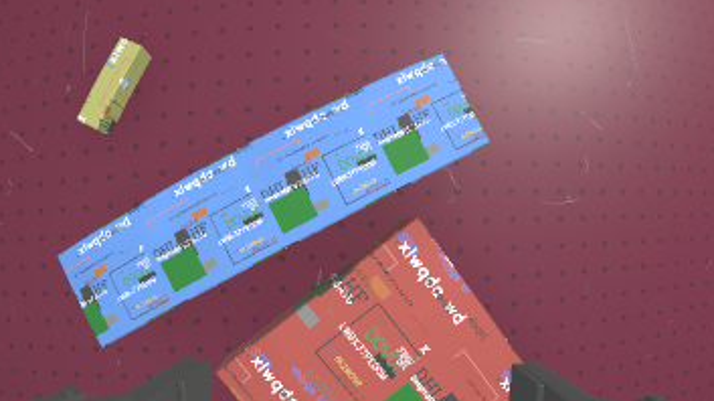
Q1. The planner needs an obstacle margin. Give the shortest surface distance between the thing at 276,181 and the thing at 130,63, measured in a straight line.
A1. around 65 mm

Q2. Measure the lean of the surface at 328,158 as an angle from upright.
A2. around 90°

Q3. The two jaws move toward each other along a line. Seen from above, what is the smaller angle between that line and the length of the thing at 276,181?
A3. around 28°

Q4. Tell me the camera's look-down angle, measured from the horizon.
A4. around 84°

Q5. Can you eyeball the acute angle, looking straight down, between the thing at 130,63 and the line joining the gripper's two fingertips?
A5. around 64°

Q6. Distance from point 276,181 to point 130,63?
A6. around 133 mm

